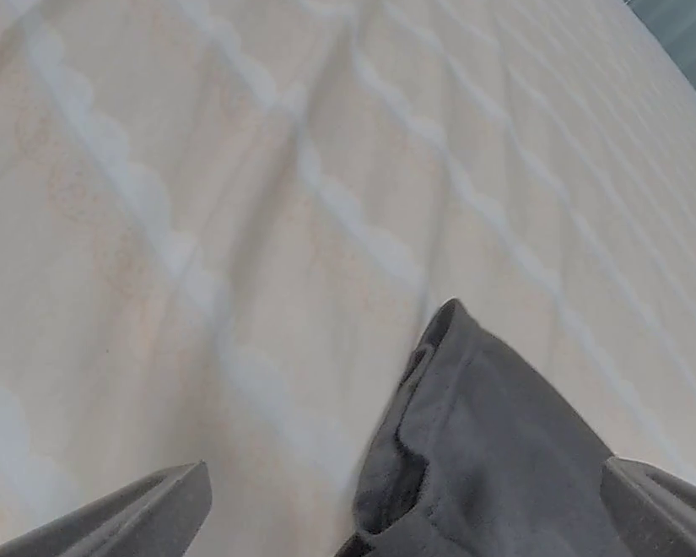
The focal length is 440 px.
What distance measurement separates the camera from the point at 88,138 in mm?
139

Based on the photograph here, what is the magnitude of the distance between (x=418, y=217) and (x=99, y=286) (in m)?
0.134

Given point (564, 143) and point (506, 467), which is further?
point (564, 143)

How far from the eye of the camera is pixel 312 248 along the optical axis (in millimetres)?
168

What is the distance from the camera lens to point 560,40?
41.6cm

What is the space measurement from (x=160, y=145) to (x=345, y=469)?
130 millimetres

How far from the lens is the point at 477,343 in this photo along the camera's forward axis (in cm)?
17.2

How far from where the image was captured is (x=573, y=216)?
0.266 meters

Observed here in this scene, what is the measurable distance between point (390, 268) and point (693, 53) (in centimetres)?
154.4

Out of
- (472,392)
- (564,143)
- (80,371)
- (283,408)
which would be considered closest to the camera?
(80,371)

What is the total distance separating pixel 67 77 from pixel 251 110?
7.4 centimetres

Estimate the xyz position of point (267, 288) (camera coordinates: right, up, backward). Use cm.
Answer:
(-2.8, -0.3, -15.2)

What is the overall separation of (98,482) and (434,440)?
4.10 inches

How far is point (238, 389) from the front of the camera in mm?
133

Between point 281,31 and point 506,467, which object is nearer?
point 506,467

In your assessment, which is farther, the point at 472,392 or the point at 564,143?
the point at 564,143

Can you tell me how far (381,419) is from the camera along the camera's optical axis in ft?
0.494

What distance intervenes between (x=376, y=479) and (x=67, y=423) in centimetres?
9.4

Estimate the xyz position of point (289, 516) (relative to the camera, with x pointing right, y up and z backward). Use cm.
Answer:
(-1.9, -7.2, -12.4)

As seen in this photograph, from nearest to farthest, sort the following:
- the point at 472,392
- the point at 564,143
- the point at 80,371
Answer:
the point at 80,371
the point at 472,392
the point at 564,143

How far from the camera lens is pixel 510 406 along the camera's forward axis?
0.544 feet

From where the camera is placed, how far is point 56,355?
0.112 meters

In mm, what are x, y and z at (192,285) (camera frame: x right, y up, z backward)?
(-50, -2, -137)
